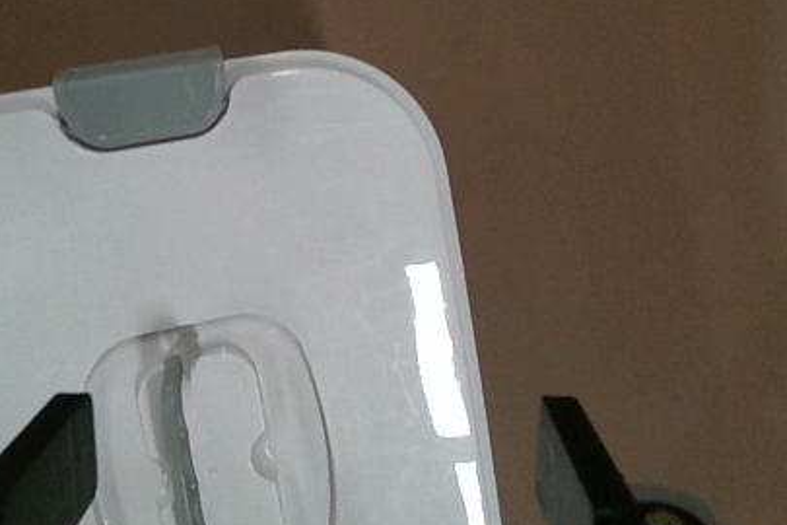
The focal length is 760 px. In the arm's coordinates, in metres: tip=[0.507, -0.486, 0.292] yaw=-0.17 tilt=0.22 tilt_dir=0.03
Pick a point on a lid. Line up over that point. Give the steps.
Lid: at (247, 288)
Spot straight below the gripper: (263, 289)
Offset right in the image ≈ -0.006 m
Offset up in the image ≈ 0.001 m
Image right, in the arm's axes = (cos(yaw), sin(yaw)) = (cos(-0.17), sin(-0.17)) = (0.986, -0.169)
Image up, in the arm's axes = (-sin(yaw), cos(yaw)) = (0.169, 0.986)
Move = offset right · image right + offset up · image up = -0.006 · (0.986, -0.169) + 0.001 · (0.169, 0.986) = (-0.006, 0.002) m
New position = tip + move = (0.507, -0.486) + (-0.006, 0.002) = (0.501, -0.484) m
Length of the move = √((-0.006)² + 0.002²) = 0.006 m
Lined up to begin with (within 0.02 m)? 0.006 < 0.02, so yes
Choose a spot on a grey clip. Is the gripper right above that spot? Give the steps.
Grey clip: at (131, 104)
Spot straight below the gripper: (263, 289)
Offset right in the image ≈ -0.049 m
Offset up in the image ≈ 0.077 m
Image right, in the arm's axes = (cos(yaw), sin(yaw)) = (cos(-0.17), sin(-0.17)) = (0.986, -0.169)
Image up, in the arm's axes = (-sin(yaw), cos(yaw)) = (0.169, 0.986)
Move = offset right · image right + offset up · image up = -0.049 · (0.986, -0.169) + 0.077 · (0.169, 0.986) = (-0.035, 0.084) m
New position = tip + move = (0.507, -0.486) + (-0.035, 0.084) = (0.472, -0.402) m
Length of the move = √((-0.035)² + 0.084²) = 0.091 m
Lined up (within 0.02 m)? 0.091 ≥ 0.02, so no
